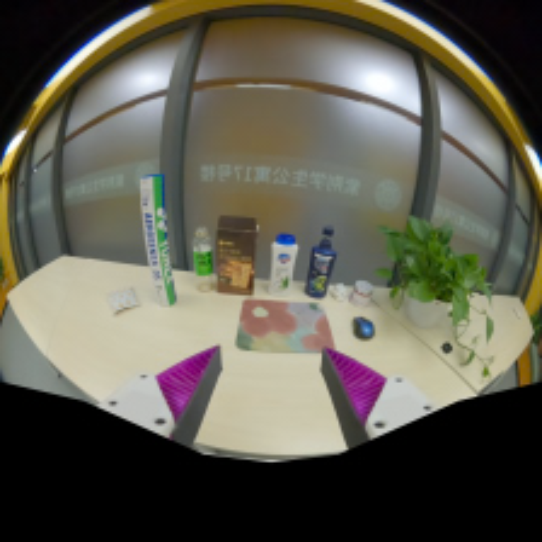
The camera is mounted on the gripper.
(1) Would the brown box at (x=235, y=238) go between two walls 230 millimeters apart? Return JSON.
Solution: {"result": true}
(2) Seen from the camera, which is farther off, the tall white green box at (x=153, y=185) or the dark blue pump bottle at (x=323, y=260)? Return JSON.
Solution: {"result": "dark blue pump bottle"}
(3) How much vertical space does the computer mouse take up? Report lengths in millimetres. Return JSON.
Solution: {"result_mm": 40}
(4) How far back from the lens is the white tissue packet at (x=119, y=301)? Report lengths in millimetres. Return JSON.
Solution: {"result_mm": 546}
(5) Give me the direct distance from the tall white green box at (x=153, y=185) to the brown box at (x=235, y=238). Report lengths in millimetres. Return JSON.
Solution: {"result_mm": 274}
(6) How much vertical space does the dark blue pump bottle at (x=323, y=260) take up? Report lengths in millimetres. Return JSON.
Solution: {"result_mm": 190}
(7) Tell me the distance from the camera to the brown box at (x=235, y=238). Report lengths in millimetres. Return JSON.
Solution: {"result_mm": 591}
